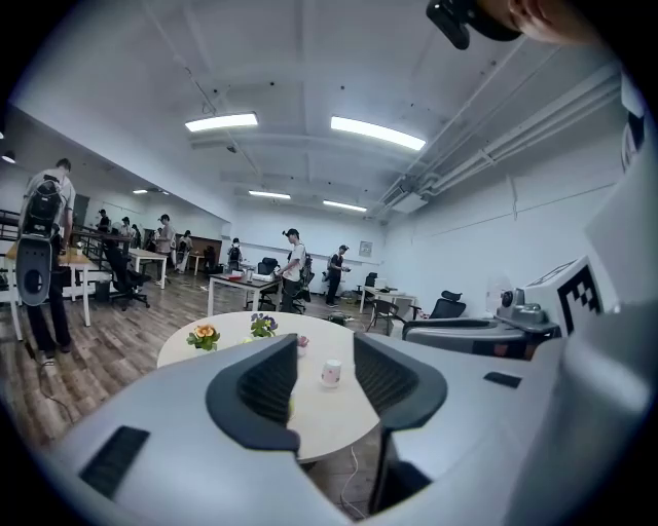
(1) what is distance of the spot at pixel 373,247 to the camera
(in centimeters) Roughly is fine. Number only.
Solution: 541
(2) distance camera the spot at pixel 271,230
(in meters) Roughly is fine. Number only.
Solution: 5.19
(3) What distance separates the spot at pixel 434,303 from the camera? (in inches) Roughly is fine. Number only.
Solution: 98
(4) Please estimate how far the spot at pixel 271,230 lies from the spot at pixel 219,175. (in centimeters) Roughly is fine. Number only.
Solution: 246
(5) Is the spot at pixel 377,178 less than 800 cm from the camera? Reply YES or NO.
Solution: YES
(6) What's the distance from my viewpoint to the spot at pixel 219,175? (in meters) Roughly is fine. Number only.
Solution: 3.76
